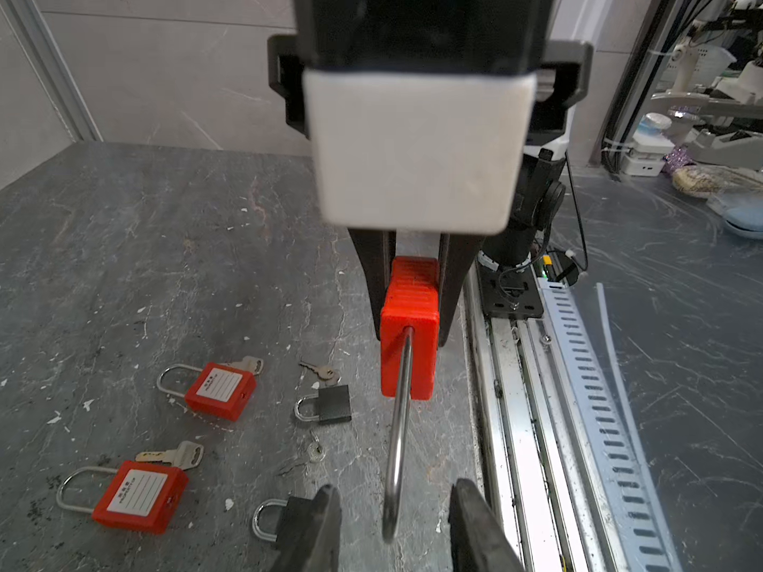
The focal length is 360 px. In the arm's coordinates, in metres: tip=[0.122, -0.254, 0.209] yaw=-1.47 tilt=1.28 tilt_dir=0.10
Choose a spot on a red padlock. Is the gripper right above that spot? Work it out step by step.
Red padlock: pixel (414, 320)
Going straight down, the gripper lands at: (392, 511)
Offset right in the picture ≈ 0.009 m
Offset up in the picture ≈ 0.054 m
Picture right, in the arm's axes = (cos(yaw), sin(yaw)) = (cos(-1.47), sin(-1.47)) = (0.101, -0.995)
Picture up, in the arm's axes = (-sin(yaw), cos(yaw)) = (0.995, 0.101)
Move = offset right × picture right + offset up × picture up = 0.009 × (0.101, -0.995) + 0.054 × (0.995, 0.101) = (0.055, -0.004) m
Target = tip + move = (0.122, -0.254) + (0.055, -0.004) = (0.177, -0.258) m
Distance to move = √(0.055² + (-0.004)²) = 0.055 m
Lined up (within 0.02 m)? 0.055 ≥ 0.02, so no
